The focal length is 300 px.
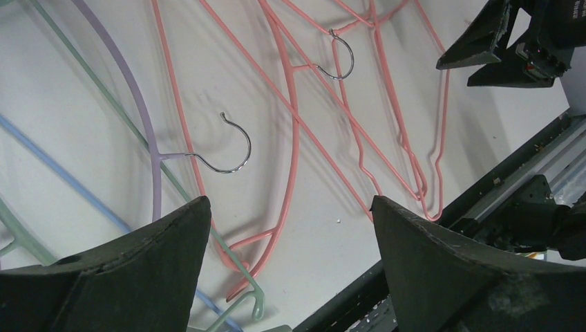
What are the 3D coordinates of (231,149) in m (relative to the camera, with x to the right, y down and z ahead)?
(-0.063, -0.018, 0.300)

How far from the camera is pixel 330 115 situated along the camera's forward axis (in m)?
0.345

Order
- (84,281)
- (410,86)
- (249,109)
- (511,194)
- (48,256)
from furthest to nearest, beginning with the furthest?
(511,194) → (410,86) → (249,109) → (48,256) → (84,281)

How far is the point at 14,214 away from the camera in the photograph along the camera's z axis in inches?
9.13

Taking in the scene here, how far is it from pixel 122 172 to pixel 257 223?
133mm

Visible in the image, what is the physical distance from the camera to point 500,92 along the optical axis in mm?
463

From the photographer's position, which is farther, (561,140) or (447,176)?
(561,140)

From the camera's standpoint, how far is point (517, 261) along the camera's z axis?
0.069 metres

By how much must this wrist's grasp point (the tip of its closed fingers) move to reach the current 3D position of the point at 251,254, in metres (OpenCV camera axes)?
(-0.041, 0.070, 0.150)

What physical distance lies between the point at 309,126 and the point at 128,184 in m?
0.190

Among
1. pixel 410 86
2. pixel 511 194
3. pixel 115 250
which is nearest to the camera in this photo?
pixel 115 250

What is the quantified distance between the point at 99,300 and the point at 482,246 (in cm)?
10.0

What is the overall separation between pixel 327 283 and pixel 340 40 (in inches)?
11.09

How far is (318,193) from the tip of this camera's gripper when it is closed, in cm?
18.6

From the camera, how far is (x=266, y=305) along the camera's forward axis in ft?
0.990

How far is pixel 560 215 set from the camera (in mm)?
379

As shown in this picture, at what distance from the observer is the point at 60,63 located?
0.820ft

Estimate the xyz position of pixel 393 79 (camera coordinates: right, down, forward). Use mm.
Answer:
(128, -113, 384)

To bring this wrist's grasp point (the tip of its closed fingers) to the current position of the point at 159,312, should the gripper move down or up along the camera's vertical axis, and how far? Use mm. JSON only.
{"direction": "down", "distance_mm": 28}

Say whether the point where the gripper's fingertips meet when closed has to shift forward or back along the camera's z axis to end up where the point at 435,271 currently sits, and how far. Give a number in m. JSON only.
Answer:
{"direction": "back", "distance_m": 0.065}

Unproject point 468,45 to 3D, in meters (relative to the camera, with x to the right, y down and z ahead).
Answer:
(0.190, -0.133, 0.321)

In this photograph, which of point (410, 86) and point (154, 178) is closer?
point (154, 178)

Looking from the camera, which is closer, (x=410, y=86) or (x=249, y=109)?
(x=249, y=109)

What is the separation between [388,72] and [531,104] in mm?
297

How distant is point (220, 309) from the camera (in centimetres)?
28.4

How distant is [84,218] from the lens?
24.9cm

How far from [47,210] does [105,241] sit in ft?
0.163
